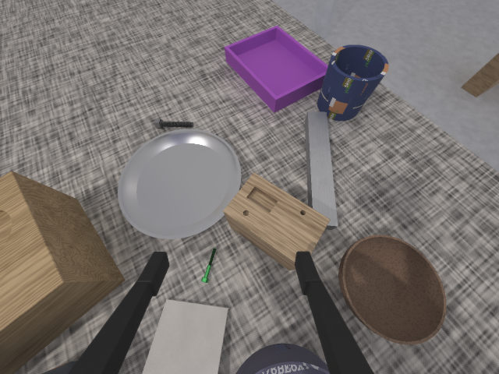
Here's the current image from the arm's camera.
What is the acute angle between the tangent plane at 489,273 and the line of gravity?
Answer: 90 degrees.
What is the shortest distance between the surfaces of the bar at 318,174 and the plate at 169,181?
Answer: 81 mm.
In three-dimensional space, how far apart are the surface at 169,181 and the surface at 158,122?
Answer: 91 mm.
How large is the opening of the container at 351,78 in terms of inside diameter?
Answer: 58 mm.
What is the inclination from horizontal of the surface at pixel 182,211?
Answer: 0 degrees.
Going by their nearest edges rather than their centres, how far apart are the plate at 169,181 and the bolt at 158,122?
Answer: 12 mm.
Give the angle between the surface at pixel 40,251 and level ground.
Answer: 0 degrees.
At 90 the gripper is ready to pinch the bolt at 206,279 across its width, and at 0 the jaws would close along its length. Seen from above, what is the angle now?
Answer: 75 degrees.
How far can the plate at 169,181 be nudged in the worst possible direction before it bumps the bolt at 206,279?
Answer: 22 mm.
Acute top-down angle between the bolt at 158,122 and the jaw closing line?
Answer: 3 degrees.
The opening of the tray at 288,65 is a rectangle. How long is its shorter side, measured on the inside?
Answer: 97 mm.
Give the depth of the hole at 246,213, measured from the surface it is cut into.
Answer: 5 mm.
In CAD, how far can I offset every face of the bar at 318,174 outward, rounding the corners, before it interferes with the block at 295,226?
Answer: 6 mm.
